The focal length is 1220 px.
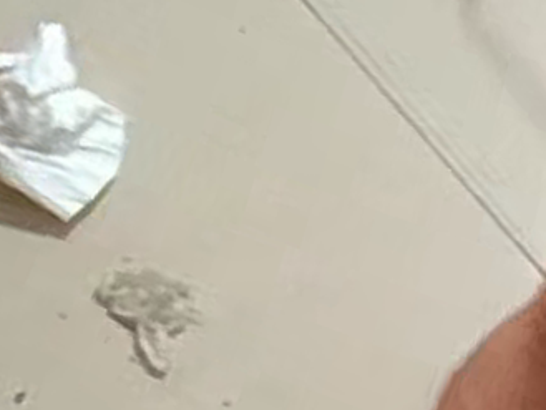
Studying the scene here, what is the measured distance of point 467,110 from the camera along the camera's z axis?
2.006 ft

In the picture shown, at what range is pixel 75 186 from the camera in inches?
23.08

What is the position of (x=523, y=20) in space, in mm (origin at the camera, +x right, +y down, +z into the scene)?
(128, -94, 614)

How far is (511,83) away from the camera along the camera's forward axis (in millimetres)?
610

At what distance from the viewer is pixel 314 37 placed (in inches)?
24.46

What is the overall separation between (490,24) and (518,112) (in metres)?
0.050

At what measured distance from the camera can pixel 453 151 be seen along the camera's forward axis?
0.593 meters

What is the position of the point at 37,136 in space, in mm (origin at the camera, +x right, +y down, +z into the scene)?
(-109, -32, 580)

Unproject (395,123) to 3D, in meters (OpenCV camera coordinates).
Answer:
(0.060, -0.040, 0.599)

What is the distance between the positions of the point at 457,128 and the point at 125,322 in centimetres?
18.6

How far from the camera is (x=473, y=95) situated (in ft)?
2.013

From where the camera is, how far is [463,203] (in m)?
0.585

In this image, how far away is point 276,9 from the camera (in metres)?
0.639

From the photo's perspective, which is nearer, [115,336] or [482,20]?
[115,336]

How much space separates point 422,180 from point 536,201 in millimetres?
57

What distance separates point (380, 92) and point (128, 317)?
164 millimetres

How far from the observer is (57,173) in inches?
22.96

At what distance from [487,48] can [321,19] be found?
8.7 cm

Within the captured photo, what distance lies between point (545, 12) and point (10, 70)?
10.43 inches
